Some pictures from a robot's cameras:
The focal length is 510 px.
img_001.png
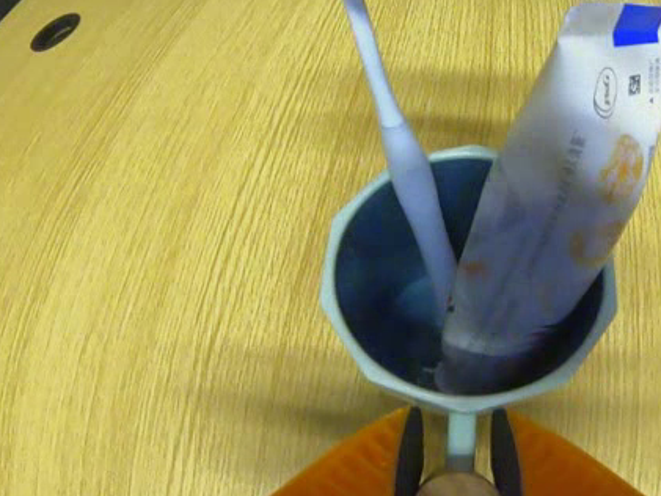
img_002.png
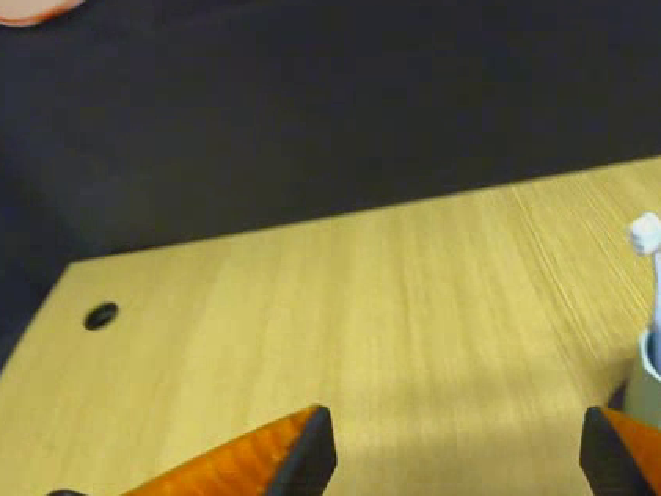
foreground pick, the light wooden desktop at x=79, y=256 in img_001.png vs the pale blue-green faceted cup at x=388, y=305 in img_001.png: pale blue-green faceted cup
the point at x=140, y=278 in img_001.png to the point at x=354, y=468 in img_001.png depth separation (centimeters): 16.0
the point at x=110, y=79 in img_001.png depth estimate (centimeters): 35.5
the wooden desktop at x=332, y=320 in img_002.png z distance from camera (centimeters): 44.0
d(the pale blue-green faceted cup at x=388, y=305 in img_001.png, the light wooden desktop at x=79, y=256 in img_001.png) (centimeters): 20.1
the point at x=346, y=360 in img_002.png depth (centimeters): 40.1
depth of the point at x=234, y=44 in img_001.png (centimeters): 34.0
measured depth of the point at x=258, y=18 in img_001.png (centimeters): 34.7
